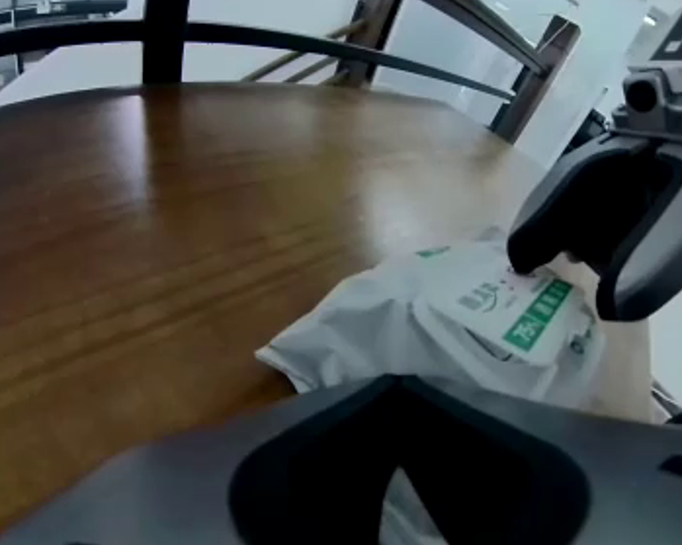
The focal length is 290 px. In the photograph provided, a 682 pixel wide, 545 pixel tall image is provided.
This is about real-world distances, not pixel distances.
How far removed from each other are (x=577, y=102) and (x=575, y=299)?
11.600 feet

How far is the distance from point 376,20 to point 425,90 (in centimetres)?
196.8

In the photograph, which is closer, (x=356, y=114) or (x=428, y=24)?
(x=356, y=114)

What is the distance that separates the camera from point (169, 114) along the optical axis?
258mm

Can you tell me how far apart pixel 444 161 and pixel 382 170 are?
0.13 meters

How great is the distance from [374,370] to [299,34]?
0.57m

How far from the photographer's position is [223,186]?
0.21m

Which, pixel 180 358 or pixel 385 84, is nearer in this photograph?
pixel 180 358

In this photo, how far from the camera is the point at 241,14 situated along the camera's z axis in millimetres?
1375

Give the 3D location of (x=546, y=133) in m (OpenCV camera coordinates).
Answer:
(2.245, -1.517, 2.546)

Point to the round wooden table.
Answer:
[86, 262]

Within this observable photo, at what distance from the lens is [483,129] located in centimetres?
59.2

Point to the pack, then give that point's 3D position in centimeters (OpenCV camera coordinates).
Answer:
(479, 321), at (6.2, 2.3, 12.4)

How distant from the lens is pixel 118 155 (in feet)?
0.66

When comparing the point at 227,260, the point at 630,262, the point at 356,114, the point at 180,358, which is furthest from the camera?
the point at 356,114

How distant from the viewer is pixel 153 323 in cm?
13.7

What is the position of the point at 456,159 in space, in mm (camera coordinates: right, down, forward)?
(168, -167, 392)

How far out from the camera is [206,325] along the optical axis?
145 millimetres

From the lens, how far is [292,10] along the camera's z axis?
151.3 centimetres
